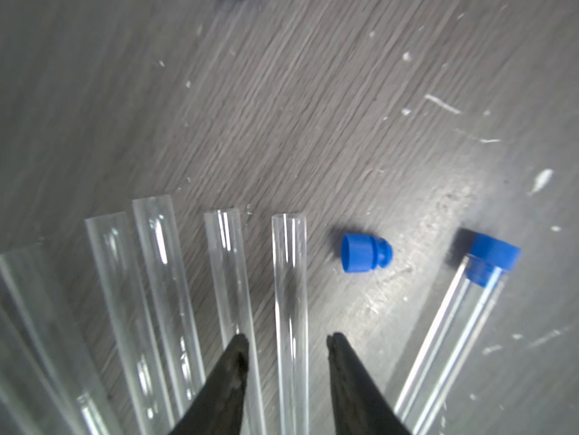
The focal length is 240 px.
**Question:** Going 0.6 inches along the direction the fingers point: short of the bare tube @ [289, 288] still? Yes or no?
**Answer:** Yes

